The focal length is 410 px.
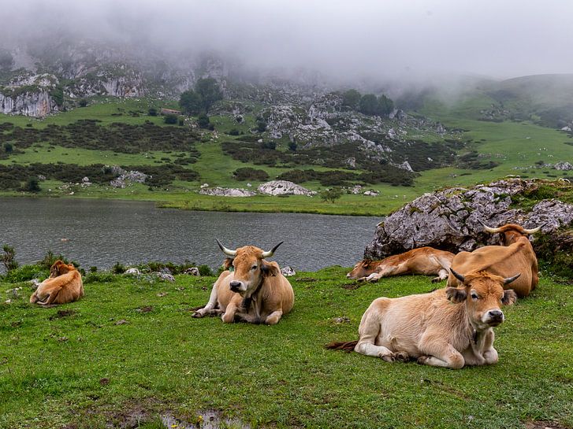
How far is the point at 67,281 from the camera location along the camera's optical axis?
16.7m

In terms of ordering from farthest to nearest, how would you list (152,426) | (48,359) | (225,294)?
(225,294) → (48,359) → (152,426)

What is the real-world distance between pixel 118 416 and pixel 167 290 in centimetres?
1351

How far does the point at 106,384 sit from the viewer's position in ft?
26.0

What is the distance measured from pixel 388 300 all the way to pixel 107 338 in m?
7.75

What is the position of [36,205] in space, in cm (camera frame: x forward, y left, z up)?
(7751, 4726, 162)

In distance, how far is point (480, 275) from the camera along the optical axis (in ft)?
26.8

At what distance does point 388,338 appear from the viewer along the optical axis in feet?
30.5

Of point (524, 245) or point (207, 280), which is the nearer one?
point (524, 245)

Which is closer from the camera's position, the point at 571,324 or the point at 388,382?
the point at 388,382

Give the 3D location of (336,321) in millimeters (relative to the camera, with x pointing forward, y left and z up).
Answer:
(12746, -1536, -3320)

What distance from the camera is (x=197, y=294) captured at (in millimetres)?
18406

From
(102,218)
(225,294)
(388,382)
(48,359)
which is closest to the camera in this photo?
(388,382)

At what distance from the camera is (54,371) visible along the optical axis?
8.54 metres

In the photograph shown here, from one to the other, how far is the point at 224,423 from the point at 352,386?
8.05 feet

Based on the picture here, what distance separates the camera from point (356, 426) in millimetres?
6187

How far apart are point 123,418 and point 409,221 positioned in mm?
21386

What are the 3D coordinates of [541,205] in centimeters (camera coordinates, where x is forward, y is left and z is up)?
(2080, -1280, 43)

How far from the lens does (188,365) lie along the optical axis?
8.92m

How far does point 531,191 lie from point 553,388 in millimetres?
17860

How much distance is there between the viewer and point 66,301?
1640 cm

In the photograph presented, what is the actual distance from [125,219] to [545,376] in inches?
2518
